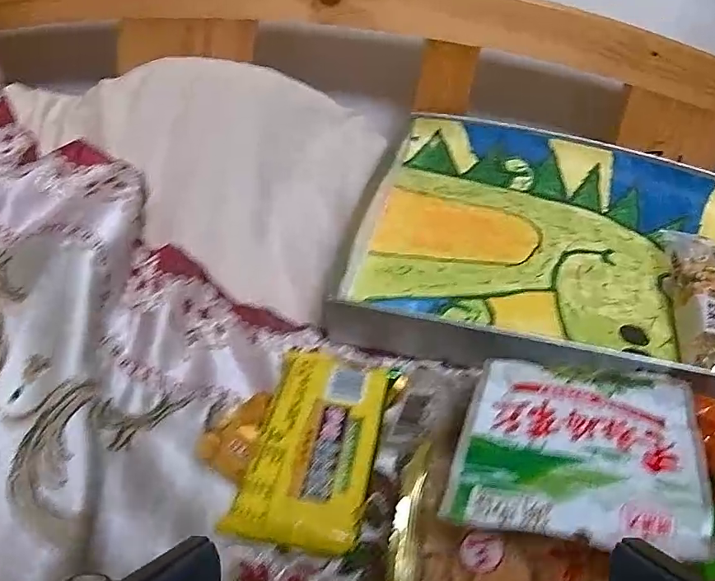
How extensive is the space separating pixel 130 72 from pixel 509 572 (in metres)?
0.445

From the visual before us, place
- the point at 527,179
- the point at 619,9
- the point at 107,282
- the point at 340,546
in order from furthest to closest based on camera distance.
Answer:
the point at 619,9 > the point at 527,179 > the point at 107,282 > the point at 340,546

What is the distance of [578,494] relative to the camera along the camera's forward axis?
0.636ft

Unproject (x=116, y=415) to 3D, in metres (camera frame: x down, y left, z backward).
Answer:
(0.057, 0.120, -0.279)

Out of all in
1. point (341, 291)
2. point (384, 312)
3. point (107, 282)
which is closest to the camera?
point (107, 282)

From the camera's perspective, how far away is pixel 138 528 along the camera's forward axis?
0.737 feet

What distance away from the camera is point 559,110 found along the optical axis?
0.530 meters

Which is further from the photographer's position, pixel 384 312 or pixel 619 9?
pixel 619 9

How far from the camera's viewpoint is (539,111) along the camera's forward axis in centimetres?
53.1

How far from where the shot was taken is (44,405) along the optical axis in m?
0.225

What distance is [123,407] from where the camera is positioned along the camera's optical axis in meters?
0.285

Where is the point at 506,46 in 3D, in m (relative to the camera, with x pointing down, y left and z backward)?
(-0.214, -0.121, -0.485)

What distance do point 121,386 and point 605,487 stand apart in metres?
0.233

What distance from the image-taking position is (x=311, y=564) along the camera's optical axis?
0.714 ft

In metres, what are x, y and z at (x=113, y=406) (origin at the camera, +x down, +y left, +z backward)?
(0.054, 0.123, -0.284)

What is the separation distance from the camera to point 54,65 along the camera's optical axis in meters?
0.487

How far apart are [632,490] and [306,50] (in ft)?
1.449

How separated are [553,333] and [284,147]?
243mm

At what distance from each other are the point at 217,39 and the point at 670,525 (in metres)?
0.480

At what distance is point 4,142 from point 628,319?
0.436 metres

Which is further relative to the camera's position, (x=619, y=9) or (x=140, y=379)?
(x=619, y=9)

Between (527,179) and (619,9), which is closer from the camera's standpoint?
(527,179)

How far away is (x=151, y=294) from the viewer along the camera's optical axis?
329mm
